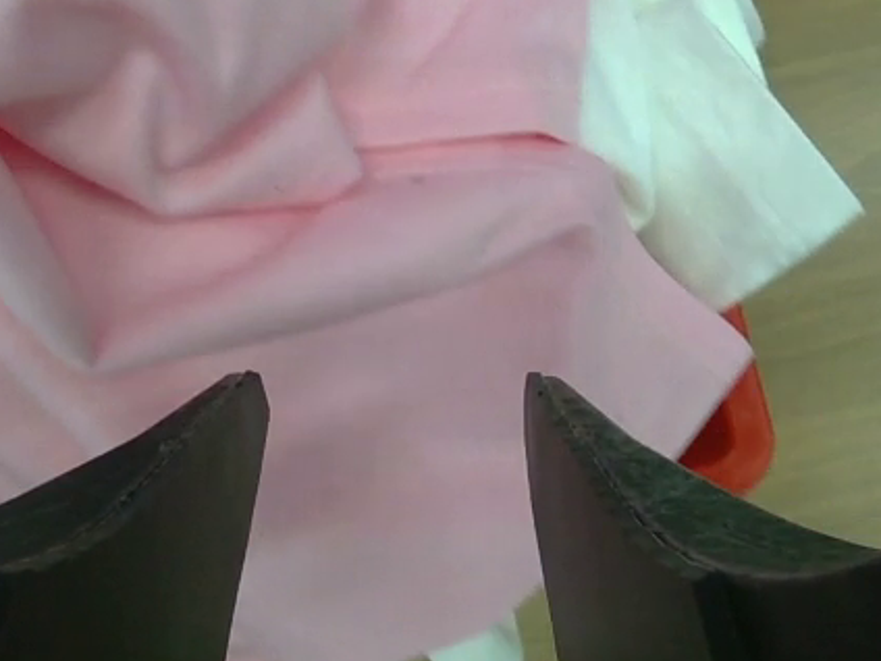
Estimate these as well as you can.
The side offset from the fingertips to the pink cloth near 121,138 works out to 5.8 centimeters to the left.
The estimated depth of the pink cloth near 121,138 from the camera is 17.1 centimeters.
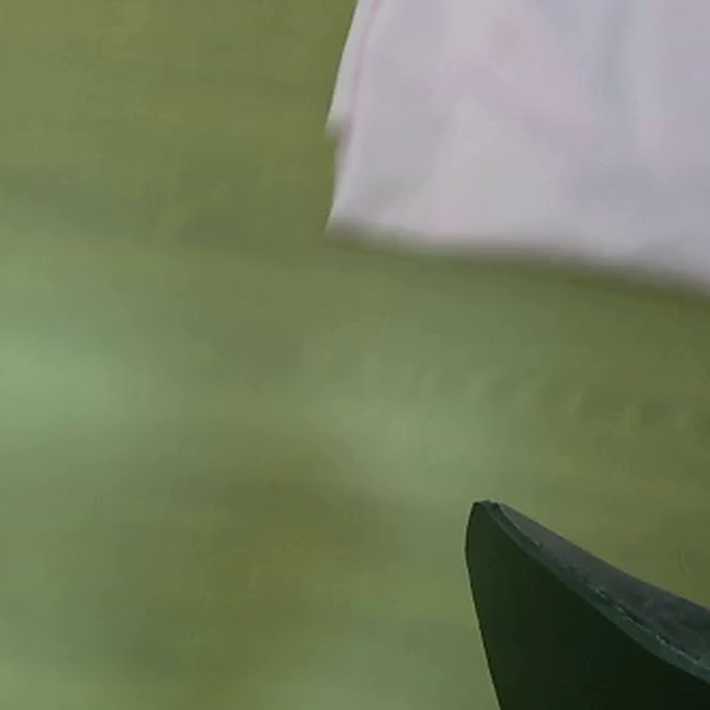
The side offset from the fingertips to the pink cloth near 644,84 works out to 18.7 centimeters to the right.
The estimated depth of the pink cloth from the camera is 38.5 centimeters.
